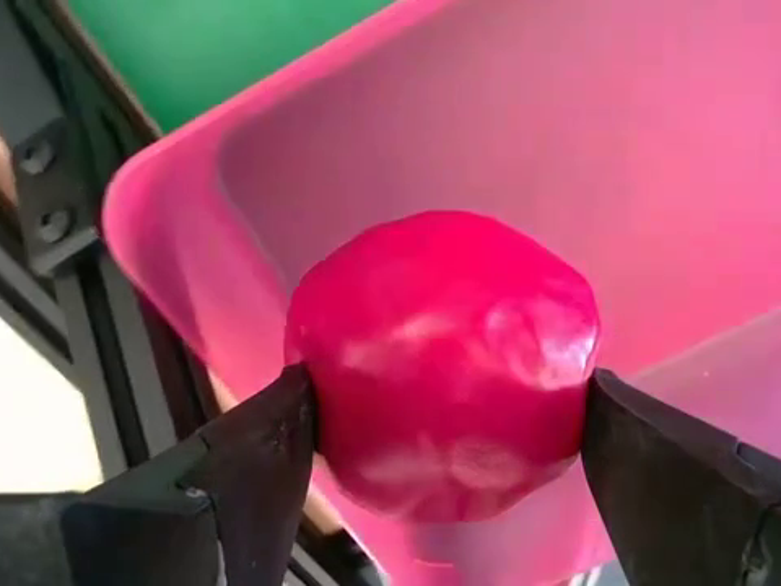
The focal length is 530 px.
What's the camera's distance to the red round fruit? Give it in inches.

~3.4 inches.

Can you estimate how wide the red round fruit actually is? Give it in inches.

~1.9 inches.

